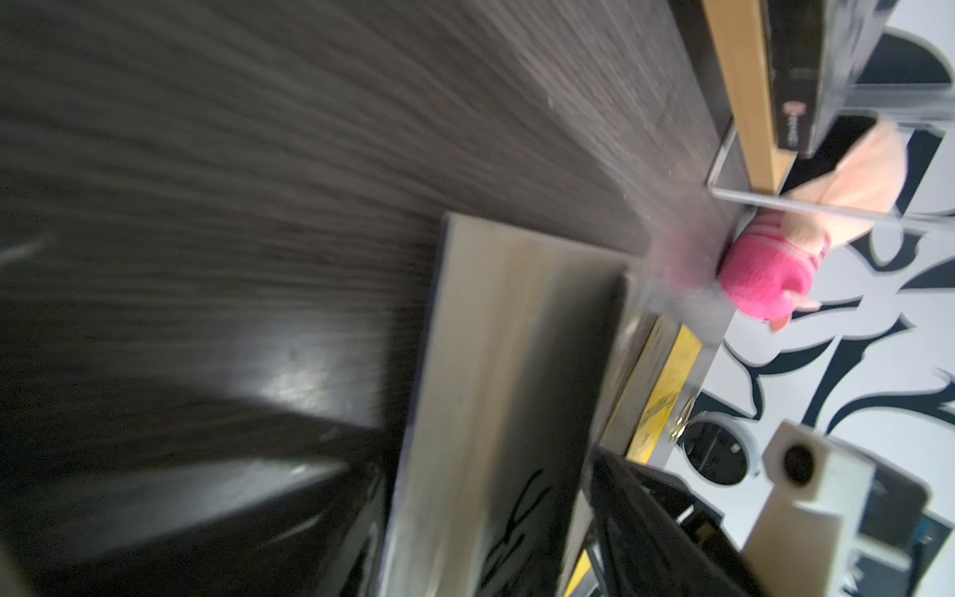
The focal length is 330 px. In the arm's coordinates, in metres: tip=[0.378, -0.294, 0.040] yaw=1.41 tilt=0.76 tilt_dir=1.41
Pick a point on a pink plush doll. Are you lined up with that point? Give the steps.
Pink plush doll: at (781, 247)
Where the gripper would land if lowered vertically: (435, 426)
Offset right in the picture ≈ 0.325 m
Offset up in the picture ≈ -0.014 m (measured parallel to the ground, though from here the point appears above the landing spot)
Picture right, in the arm's axes = (cos(yaw), sin(yaw)) = (cos(1.41), sin(1.41)) = (0.160, 0.987)
Picture up, in the arm's axes = (-sin(yaw), cos(yaw)) = (-0.987, 0.160)
Move = offset right × picture right + offset up × picture up = 0.325 × (0.160, 0.987) + (-0.014) × (-0.987, 0.160) = (0.066, 0.319) m
Target = tip + move = (0.378, -0.294) + (0.066, 0.319) = (0.444, 0.025) m
Distance to move = √(0.066² + 0.319²) = 0.326 m
Lined up (within 0.02 m)? 0.326 ≥ 0.02, so no
